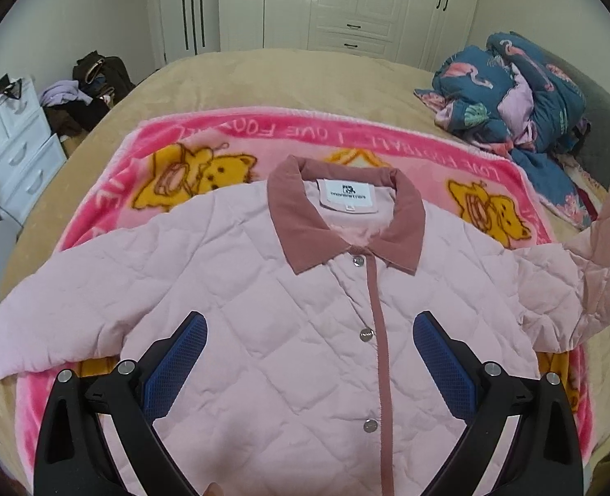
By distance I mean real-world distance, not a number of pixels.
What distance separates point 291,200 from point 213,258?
0.411 ft

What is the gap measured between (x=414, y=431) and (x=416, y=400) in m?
0.037

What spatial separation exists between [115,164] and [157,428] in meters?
0.503

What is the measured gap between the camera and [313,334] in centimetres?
25.6

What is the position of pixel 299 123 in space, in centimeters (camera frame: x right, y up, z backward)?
(-1.3, 27.9, -52.0)

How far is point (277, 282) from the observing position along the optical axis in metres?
0.286

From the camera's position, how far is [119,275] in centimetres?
24.8

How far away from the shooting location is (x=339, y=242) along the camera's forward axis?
1.035 feet

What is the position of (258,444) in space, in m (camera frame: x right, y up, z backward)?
(-0.043, -0.183, -0.180)

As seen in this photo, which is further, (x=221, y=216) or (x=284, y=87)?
(x=284, y=87)

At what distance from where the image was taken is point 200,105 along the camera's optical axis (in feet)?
1.985

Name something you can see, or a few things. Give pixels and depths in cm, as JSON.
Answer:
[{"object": "tan bed", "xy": [288, 78], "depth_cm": 76.9}, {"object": "pale pink quilted jacket", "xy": [300, 312], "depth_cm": 26.8}, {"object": "pink cartoon blanket", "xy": [234, 136], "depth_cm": 47.0}]

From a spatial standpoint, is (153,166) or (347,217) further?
(153,166)

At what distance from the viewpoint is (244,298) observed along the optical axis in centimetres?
27.1

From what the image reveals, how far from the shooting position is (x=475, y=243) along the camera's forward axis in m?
0.335

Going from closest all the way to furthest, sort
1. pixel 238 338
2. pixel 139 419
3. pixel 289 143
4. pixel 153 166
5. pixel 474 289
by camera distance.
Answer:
1. pixel 139 419
2. pixel 238 338
3. pixel 474 289
4. pixel 153 166
5. pixel 289 143

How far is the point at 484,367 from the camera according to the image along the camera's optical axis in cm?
6.2

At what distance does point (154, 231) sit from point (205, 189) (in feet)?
0.407
